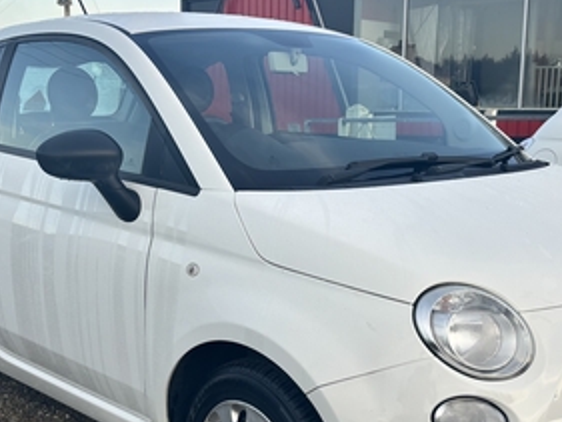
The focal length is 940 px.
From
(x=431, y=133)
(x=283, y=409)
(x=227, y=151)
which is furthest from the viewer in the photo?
(x=431, y=133)

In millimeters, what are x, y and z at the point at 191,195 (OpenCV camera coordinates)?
(-271, -47, 2841)

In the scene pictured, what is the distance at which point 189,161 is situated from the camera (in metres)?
2.89

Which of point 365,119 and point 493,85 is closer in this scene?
point 365,119

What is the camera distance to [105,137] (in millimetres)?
2963

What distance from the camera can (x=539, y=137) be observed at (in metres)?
6.43

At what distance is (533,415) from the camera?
2.27m

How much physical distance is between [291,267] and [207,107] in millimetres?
760

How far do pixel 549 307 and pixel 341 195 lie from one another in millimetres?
679

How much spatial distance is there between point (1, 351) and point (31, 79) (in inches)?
42.9

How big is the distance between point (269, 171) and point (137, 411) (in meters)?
0.91

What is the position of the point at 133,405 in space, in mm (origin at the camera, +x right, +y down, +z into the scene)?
(-487, 637, 3044)

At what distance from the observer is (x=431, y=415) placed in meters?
2.26

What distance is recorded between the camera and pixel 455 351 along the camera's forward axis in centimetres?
231

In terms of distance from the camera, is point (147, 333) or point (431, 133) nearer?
point (147, 333)

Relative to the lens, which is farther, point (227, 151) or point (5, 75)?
point (5, 75)

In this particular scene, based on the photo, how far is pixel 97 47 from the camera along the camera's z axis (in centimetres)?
342

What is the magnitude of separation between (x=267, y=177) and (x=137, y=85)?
2.08 feet

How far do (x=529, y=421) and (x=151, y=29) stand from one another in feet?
6.45

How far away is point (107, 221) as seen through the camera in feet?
10.1

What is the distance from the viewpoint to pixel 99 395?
3217 millimetres

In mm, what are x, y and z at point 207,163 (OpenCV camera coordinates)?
(-224, -142, 2854)

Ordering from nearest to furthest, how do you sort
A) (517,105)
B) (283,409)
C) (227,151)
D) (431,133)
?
(283,409) → (227,151) → (431,133) → (517,105)
